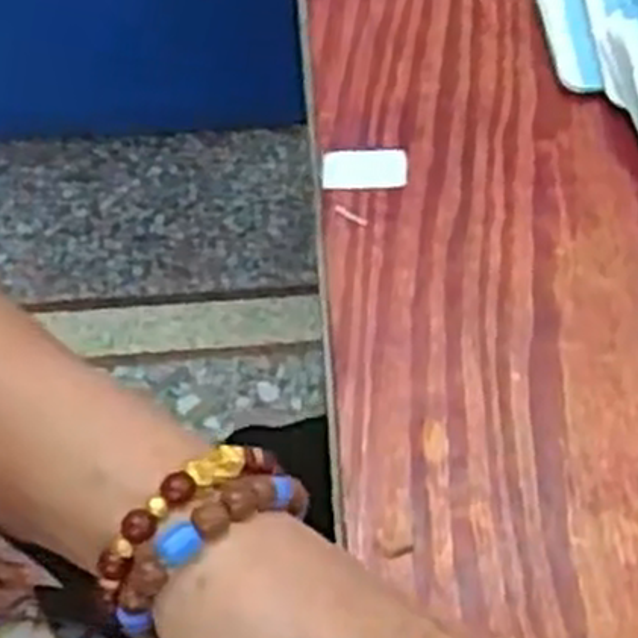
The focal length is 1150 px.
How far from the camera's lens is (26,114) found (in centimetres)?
121.0

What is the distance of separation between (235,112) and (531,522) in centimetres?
86.0

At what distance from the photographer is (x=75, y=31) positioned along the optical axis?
106.2 cm

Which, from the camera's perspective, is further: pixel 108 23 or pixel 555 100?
pixel 108 23

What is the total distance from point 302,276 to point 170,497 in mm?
919

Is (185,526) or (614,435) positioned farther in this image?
(614,435)

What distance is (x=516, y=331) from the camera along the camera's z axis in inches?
16.07

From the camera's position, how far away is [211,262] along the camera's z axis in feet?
3.97

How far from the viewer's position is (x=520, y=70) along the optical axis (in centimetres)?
46.4

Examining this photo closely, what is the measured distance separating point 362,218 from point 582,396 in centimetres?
10.9

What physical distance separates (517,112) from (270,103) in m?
0.70

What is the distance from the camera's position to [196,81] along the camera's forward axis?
43.49 inches

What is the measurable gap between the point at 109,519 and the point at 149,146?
103.2cm

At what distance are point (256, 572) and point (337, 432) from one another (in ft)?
0.48

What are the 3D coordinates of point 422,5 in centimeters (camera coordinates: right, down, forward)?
(4.4, -13.3, 48.5)

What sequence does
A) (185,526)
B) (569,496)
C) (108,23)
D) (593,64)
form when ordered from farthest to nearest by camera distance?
(108,23)
(593,64)
(569,496)
(185,526)

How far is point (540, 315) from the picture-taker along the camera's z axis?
409 mm

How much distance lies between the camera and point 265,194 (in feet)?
4.04

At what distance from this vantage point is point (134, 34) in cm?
105.3

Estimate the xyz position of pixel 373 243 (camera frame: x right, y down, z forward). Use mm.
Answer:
(21, -29, 434)

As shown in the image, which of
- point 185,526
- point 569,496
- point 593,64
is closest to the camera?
point 185,526

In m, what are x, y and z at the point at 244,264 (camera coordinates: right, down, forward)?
(-0.076, -0.057, 1.203)
